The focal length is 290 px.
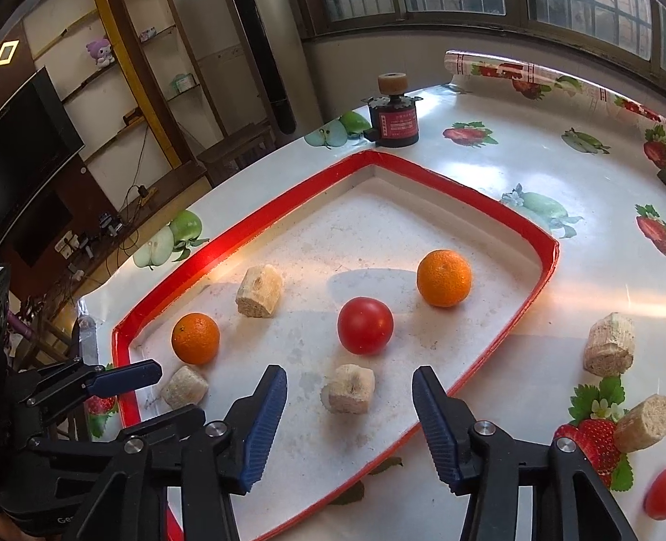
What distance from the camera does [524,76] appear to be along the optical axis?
1.025ft

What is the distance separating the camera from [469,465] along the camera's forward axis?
6.0 centimetres

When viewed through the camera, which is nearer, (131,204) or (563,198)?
(563,198)

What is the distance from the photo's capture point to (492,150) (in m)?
0.292

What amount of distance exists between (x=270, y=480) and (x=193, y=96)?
2.072 m

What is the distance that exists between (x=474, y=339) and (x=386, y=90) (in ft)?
0.922

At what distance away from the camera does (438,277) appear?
0.528 feet

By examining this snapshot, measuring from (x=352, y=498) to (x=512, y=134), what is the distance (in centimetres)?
43.0

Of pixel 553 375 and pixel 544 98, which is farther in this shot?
pixel 544 98

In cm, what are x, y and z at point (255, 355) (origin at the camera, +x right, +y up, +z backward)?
(-5.2, -5.6, -18.7)

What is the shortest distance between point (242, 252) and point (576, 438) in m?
0.284

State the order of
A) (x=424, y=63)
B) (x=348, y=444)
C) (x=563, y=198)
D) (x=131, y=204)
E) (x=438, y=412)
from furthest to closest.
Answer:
1. (x=131, y=204)
2. (x=424, y=63)
3. (x=563, y=198)
4. (x=348, y=444)
5. (x=438, y=412)

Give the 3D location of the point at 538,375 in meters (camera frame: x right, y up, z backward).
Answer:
(0.120, -0.059, -0.132)

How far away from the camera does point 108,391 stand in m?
0.142

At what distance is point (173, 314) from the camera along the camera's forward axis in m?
0.234

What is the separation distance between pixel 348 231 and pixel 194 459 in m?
0.208

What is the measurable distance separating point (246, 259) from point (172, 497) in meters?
0.202

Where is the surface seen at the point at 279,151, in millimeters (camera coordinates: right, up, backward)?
(-68, 151, -345)

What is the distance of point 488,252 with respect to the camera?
19.6 cm

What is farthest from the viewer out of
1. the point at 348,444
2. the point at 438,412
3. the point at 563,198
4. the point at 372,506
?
the point at 563,198

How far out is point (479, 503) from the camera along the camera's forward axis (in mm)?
43

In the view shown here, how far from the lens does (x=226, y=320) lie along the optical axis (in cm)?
21.3
